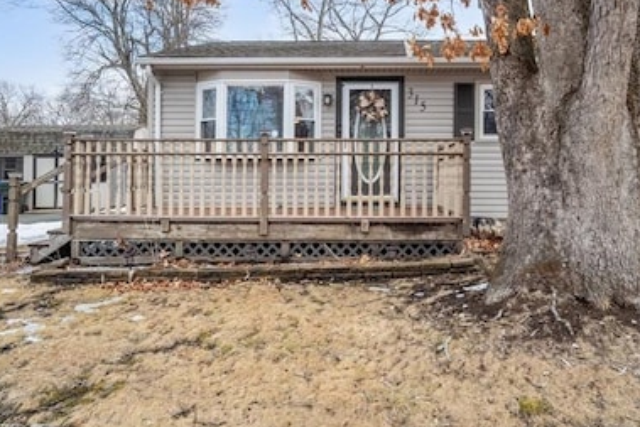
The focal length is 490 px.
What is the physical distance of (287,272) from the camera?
588 centimetres

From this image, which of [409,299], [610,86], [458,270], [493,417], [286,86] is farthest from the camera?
[286,86]

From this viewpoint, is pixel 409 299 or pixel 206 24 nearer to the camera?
pixel 409 299

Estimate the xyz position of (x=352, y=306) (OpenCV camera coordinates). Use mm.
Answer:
(310, 843, 4592)

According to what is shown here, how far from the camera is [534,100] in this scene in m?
3.60

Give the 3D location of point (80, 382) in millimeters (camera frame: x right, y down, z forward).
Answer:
(-1527, 1074, 3380)

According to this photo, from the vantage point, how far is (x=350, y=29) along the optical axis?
20294 millimetres

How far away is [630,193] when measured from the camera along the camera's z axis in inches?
135

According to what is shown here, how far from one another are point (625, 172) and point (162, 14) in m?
19.8

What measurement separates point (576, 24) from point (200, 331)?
3740mm

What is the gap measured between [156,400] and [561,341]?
2.53 m

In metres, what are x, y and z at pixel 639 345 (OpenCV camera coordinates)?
(2.02, 0.83, 3.02)

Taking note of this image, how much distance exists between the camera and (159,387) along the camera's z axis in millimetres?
3217

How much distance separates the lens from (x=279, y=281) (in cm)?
579

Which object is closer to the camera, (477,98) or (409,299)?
(409,299)

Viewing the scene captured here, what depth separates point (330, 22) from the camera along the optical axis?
67.2 ft

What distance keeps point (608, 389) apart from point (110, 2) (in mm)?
21271

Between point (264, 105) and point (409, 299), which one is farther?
point (264, 105)

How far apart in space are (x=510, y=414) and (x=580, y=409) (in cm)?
37

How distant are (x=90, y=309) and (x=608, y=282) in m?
4.52

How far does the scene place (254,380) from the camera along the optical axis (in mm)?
3225

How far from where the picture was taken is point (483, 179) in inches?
335

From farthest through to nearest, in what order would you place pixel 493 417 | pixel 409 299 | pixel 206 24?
pixel 206 24 > pixel 409 299 > pixel 493 417
